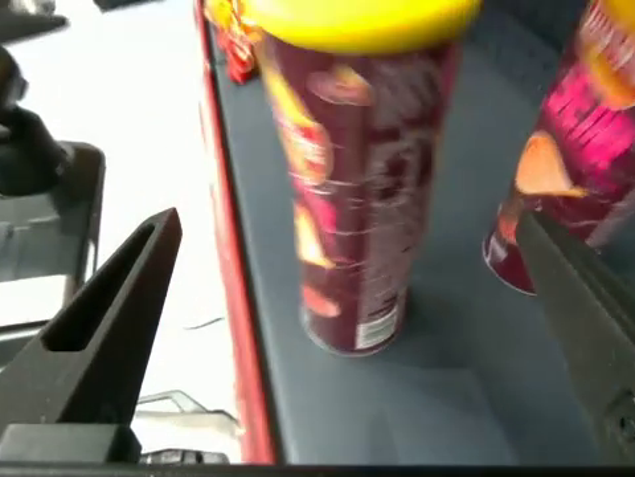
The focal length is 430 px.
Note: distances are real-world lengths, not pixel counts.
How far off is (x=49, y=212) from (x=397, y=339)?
0.416m

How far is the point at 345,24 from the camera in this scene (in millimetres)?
109

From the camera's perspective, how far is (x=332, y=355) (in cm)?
27.9

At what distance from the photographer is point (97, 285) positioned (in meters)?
0.093

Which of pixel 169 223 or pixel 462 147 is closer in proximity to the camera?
pixel 169 223

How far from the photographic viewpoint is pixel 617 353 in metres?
0.080

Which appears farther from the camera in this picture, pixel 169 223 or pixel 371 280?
pixel 371 280

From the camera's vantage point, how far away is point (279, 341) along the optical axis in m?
0.284

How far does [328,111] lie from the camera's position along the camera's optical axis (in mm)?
133

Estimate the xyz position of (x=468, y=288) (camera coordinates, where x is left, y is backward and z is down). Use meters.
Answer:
(-0.103, -0.295, 0.034)

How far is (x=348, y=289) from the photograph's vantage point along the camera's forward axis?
0.215m

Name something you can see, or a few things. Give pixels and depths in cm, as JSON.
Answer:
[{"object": "back can", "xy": [606, 133], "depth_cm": 19.1}]

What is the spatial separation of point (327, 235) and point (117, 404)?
11.6cm

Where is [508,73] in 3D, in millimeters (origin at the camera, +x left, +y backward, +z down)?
(-188, -427, -163)

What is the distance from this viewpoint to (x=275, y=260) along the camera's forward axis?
0.316 metres

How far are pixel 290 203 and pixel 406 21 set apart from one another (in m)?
0.245

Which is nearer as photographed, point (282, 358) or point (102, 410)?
point (102, 410)

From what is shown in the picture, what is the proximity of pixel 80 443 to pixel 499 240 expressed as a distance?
27.2 cm
